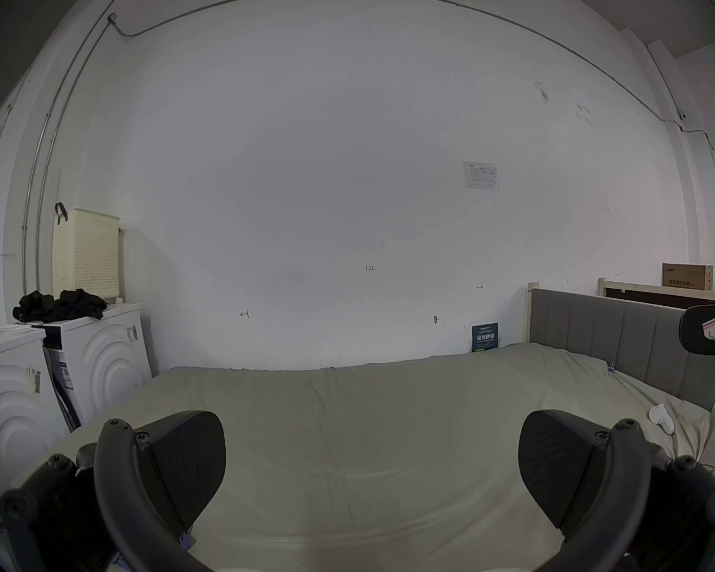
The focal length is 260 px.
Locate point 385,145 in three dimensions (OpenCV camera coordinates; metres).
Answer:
(0.139, -0.735, 1.236)

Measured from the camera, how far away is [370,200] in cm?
125.2

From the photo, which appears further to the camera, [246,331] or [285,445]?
[246,331]

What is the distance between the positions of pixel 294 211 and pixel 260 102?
27.34 inches

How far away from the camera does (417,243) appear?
4.228 feet

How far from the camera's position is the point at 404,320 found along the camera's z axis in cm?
130.7

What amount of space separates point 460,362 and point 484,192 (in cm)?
93.6

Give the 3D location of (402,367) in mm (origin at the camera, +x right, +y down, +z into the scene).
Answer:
(206, 376, 1159)

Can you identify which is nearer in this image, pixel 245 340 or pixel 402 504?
pixel 402 504

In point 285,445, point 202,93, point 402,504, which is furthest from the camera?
point 202,93

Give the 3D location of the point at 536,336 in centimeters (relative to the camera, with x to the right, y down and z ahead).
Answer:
(98.1, 28.0, 120.1)

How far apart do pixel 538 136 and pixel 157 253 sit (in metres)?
2.487

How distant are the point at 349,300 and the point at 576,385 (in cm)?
106.2

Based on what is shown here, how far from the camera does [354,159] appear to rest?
123.0cm

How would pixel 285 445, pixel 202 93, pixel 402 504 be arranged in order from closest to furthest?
1. pixel 402 504
2. pixel 285 445
3. pixel 202 93

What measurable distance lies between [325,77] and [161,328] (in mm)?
1688

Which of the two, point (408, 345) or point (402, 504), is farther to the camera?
point (408, 345)

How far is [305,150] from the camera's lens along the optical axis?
1206 mm

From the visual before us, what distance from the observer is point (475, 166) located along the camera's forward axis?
1285 millimetres

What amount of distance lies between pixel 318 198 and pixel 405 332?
80.3 centimetres

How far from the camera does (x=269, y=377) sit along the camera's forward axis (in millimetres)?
1084

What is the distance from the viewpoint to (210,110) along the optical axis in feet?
3.721

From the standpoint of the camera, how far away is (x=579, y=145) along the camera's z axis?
1.326m
